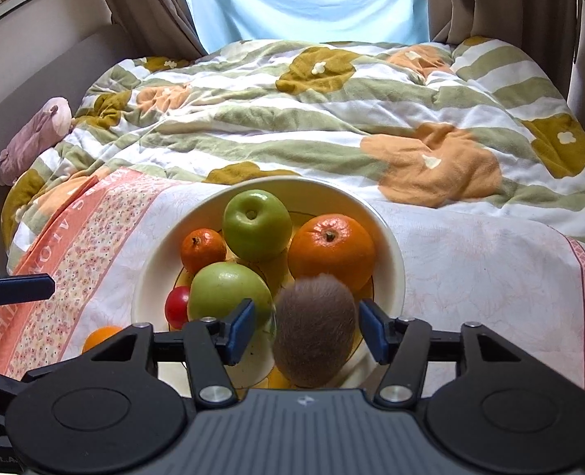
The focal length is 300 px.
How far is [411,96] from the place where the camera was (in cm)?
60.7

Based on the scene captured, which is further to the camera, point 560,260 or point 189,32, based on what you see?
point 189,32

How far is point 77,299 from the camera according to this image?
0.890 ft

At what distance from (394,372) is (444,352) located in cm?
3.0

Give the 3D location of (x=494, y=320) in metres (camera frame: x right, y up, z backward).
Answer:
(0.141, -0.060, -0.176)

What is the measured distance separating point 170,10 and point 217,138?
0.983 meters

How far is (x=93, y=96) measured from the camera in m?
1.015

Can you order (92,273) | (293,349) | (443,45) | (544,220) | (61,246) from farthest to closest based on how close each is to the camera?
(443,45), (544,220), (61,246), (92,273), (293,349)

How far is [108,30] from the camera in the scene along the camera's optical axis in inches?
43.55

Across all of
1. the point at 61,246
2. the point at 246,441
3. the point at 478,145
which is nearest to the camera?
the point at 246,441

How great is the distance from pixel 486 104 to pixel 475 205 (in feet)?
0.956

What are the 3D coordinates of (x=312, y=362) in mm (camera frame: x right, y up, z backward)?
(8, -51, -118)

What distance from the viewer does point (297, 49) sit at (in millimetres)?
889

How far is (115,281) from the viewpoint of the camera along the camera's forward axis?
275 mm

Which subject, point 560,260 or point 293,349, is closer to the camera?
point 293,349

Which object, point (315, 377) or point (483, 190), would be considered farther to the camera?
point (483, 190)

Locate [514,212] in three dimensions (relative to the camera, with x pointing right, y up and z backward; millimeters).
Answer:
(370, 41, -413)

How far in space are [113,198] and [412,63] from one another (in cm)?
86.9

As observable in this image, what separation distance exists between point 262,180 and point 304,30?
128.7 cm

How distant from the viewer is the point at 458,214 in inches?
9.76

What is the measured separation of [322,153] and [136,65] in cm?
114.5

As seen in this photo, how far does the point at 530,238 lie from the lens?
0.204 metres

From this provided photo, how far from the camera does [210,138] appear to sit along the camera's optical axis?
0.756 metres
